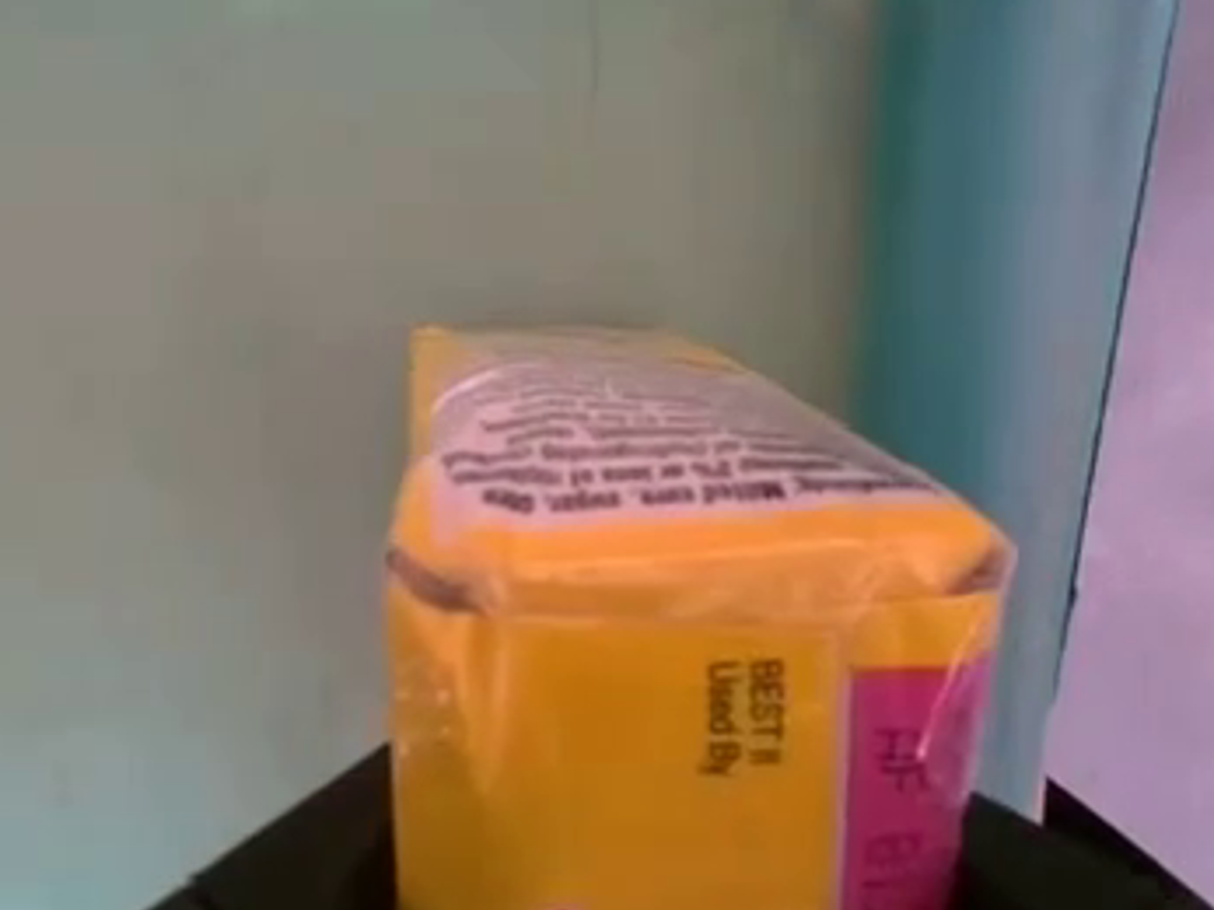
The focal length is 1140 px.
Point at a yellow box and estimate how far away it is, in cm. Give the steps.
Location: (645, 785)
Opposite edges: (393, 781), (966, 793)
Apparent size = sqrt((966 - 393)^2 + (793 - 781)^2) = 573 px
Physical size: about 3.8 cm
Distance from the camera = focal length * physical size / apparent size = 1140 * 3.8 / 573 = 7.6 cm
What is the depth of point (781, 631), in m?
0.071
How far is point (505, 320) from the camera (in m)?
0.184
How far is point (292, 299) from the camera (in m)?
0.181
